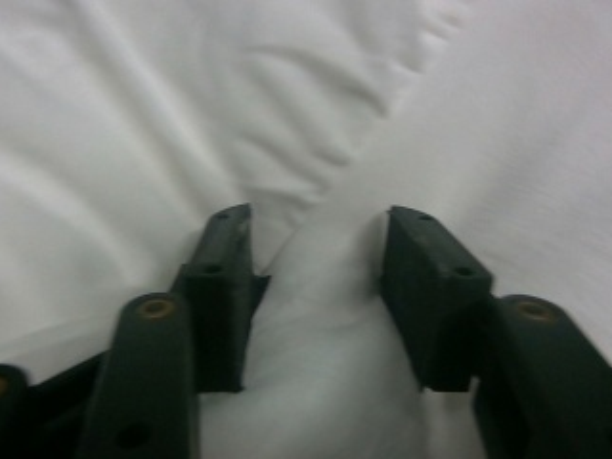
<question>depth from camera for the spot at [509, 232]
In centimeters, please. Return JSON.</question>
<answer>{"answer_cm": 15.3}</answer>
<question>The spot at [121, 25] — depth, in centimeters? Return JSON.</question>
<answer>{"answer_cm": 16.2}</answer>
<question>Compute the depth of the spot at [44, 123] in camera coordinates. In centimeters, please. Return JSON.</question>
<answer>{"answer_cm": 13.7}</answer>
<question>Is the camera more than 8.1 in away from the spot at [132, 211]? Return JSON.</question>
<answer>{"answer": false}</answer>
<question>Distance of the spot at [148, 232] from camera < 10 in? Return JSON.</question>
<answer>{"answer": true}</answer>
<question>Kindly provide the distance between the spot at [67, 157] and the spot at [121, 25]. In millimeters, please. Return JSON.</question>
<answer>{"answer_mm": 65}</answer>
